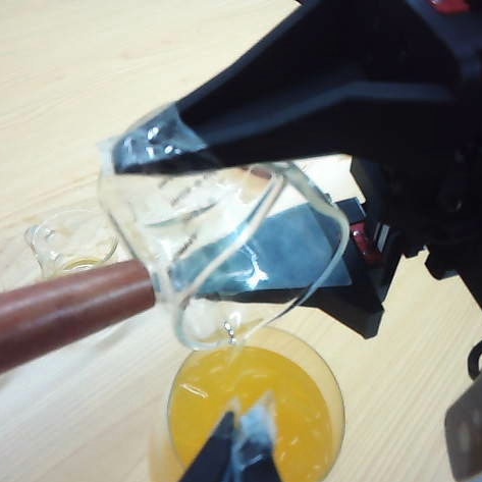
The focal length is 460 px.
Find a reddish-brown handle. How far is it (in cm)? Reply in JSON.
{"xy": [4, 330], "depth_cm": 10.4}
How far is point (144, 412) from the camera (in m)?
0.346
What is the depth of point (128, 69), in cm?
58.9
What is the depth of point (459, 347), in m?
0.436
